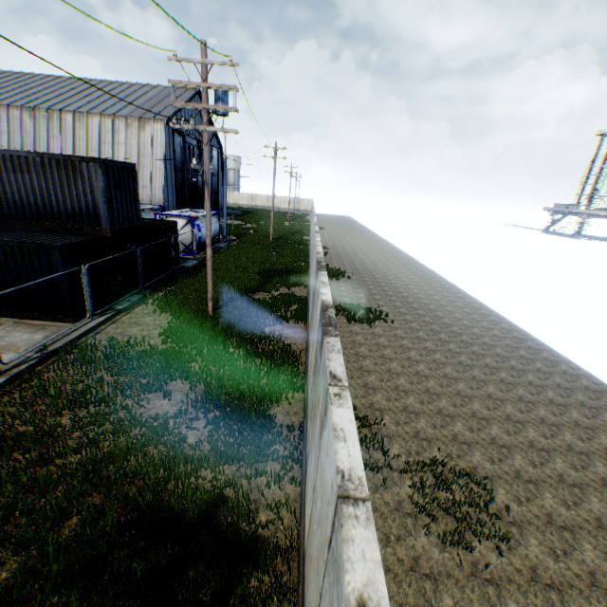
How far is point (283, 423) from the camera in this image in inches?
309

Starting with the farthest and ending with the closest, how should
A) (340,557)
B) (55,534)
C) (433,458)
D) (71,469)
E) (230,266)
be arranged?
(230,266), (433,458), (71,469), (55,534), (340,557)

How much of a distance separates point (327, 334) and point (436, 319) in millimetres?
13345

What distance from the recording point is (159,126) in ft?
111

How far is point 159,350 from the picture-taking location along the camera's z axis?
419 inches

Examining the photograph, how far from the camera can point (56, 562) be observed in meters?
4.19

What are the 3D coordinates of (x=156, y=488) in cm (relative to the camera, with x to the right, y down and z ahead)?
(-277, 349, 571)

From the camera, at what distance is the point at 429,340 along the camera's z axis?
1338 centimetres

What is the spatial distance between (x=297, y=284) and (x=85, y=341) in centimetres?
1147

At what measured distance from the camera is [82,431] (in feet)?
23.1

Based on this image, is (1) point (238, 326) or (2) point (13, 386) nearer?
(2) point (13, 386)

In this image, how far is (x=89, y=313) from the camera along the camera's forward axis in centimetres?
1177

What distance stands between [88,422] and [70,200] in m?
9.95

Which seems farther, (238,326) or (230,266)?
(230,266)

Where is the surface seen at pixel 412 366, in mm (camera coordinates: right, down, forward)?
(3978, 2310, 11117)

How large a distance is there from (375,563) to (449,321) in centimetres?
1583

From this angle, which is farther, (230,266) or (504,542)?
(230,266)

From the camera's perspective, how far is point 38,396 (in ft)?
25.9

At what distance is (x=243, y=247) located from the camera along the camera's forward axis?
28422mm

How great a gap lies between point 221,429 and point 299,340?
214 inches

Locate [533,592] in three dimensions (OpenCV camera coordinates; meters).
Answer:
(3.68, 4.62, 4.85)

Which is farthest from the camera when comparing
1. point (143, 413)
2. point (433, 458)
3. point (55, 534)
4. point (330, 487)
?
point (143, 413)

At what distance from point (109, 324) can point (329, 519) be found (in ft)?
41.5
